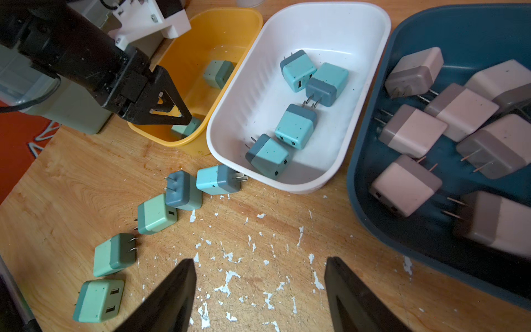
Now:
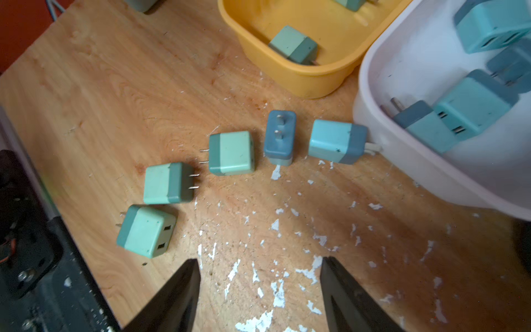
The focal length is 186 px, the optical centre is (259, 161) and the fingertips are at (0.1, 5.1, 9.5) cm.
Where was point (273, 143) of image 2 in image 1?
[170, 196]
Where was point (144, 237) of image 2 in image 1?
[93, 305]
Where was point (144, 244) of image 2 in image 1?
[93, 311]
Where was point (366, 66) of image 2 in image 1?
[209, 128]
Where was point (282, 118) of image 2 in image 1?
[174, 177]
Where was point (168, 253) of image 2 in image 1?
[120, 315]
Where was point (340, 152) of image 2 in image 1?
[215, 186]
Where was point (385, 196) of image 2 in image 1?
[266, 205]
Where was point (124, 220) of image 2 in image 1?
[79, 297]
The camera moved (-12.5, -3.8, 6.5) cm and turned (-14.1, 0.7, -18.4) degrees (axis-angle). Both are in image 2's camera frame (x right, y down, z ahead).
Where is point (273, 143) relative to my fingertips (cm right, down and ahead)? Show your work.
Same point in image 1: (170, 196)
Lens distortion: small
Without the rotation = (170, 196) rotated by (14.1, -0.7, 18.4) degrees = (168, 120)
Shift in x = 168 − 273 = -105 px
Pixels from centre = 168 − 259 = -91 px
Depth = (focal length × move right − pixels from centre × move ahead) / shift = (186 × (-12.5) − (-91) × 6.5) / (-105) = (-2325 − (-591.5)) / (-105) = -1733.5 / (-105) = 16.5 cm
Right of the camera = (x − centre x) × depth / focal length = (273 − 259) × 16.5 / 186 = 1.2 cm
Down from the camera = (y − centre y) × depth / focal length = (143 − 161) × 16.5 / 186 = -1.6 cm
From the fingertips = (right, down, depth) − fingertips = (1.2, -1.6, 16.5) − (0.1, 5.1, 9.5) = (1.1, -6.7, 7.0) cm
Would closing now pinch that exact spot? no
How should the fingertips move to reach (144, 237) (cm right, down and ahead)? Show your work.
Same point in image 1: (93, 305)
Lens distortion: small
Without the rotation = (93, 305) rotated by (14.1, -0.7, 18.4) degrees = (81, 193)
Shift in x = 81 − 144 = -63 px
Pixels from centre = 81 − 259 = -178 px
Depth = (focal length × move right − pixels from centre × move ahead) / shift = (186 × (-12.5) − (-178) × 6.5) / (-63) = (-2325 − (-1157)) / (-63) = -1168 / (-63) = 18.5 cm
Right of the camera ≈ -11.5 cm
Down from the camera ≈ 7.0 cm
From the fingertips = (right, down, depth) − fingertips = (-11.5, 7.0, 18.5) − (0.1, 5.1, 9.5) = (-11.6, 1.9, 9.0) cm
Would closing now pinch that exact spot? no
